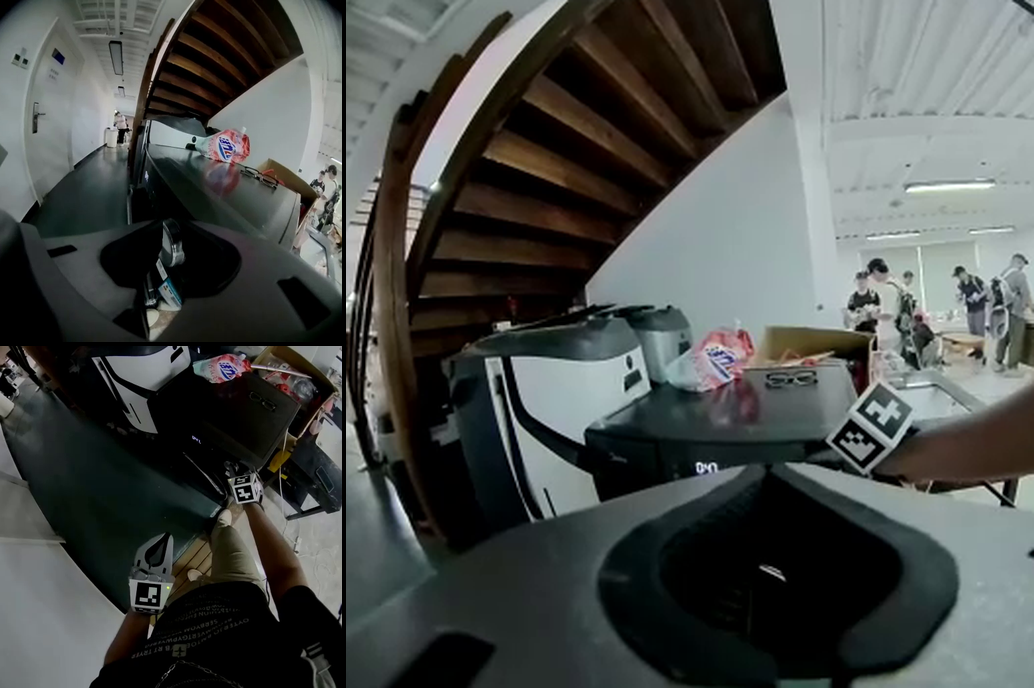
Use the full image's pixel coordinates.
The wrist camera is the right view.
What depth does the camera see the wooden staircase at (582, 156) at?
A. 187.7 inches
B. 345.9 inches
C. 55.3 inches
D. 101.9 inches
C. 55.3 inches
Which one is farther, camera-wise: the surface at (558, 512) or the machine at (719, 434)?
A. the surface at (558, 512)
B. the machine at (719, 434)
A. the surface at (558, 512)
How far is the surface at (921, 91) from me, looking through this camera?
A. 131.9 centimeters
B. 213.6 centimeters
A. 131.9 centimeters
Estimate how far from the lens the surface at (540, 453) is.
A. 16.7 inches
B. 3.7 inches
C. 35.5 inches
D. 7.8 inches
C. 35.5 inches
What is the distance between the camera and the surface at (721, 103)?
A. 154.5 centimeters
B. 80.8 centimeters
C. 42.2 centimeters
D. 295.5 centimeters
A. 154.5 centimeters
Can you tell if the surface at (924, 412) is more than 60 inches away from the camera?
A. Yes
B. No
B. No
